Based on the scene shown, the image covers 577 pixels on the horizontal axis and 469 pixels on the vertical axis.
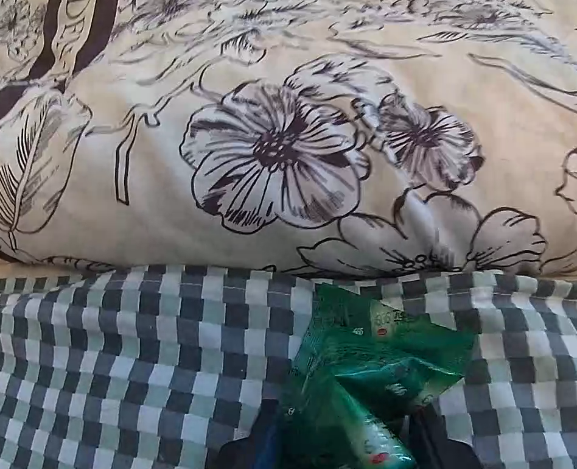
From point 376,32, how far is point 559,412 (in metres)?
0.22

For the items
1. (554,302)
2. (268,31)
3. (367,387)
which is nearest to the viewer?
(367,387)

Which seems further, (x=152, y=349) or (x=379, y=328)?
(x=152, y=349)

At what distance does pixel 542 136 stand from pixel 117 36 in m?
0.38

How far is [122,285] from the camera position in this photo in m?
0.15

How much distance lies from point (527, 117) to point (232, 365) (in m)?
0.16

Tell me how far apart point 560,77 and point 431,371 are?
16.7 cm

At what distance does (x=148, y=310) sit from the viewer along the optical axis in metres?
0.15

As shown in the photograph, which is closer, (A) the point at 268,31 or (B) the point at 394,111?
(B) the point at 394,111

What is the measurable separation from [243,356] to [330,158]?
0.267 ft

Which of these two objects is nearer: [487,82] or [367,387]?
[367,387]

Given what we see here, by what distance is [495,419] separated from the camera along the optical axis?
0.10m

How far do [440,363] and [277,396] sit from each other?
5.9 cm

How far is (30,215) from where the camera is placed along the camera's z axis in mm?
156

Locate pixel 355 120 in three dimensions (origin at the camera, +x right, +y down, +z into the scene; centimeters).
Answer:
(2.5, -4.6, 14.4)

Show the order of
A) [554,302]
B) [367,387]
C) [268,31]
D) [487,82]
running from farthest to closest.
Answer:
[268,31] → [487,82] → [554,302] → [367,387]

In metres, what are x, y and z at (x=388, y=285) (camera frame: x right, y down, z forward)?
(0.040, 0.020, 0.145)

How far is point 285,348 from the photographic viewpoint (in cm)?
13.8

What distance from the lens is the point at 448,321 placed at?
12.9 centimetres

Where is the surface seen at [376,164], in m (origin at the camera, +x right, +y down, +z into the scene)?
(0.032, -0.027, 0.137)

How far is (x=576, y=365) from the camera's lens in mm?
107

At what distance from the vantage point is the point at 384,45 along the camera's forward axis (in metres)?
0.18

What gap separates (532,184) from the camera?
0.429 feet
